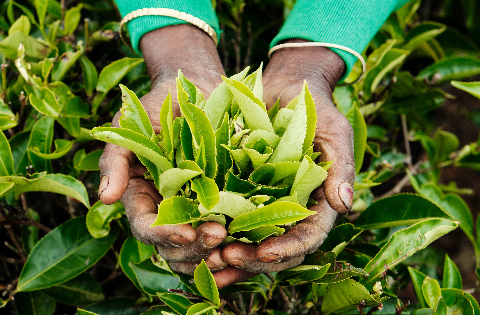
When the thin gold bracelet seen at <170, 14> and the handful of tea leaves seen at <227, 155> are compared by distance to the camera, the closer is the handful of tea leaves.
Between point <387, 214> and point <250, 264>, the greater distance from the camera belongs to point <387, 214>.
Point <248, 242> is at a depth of 30.0 cm.
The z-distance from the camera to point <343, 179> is 31.0 cm.
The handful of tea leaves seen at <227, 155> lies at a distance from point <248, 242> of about 5.3 cm.
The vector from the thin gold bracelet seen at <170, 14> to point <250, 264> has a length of 21.4 cm.
